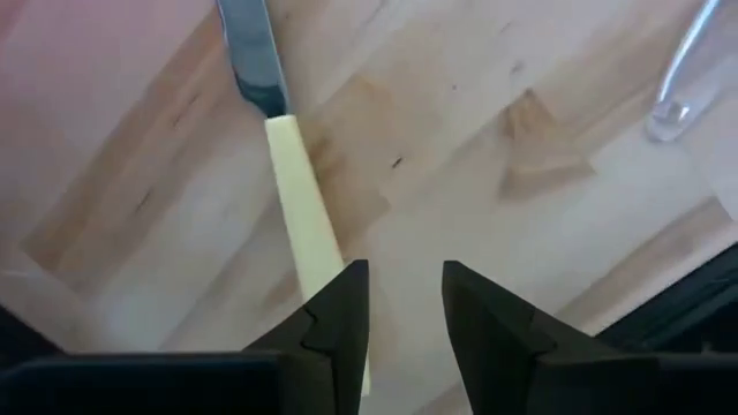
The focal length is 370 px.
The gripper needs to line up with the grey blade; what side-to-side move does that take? Left: 50 millimetres
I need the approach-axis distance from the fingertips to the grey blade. 38 millimetres
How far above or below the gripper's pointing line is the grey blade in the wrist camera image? Up: 68 millimetres
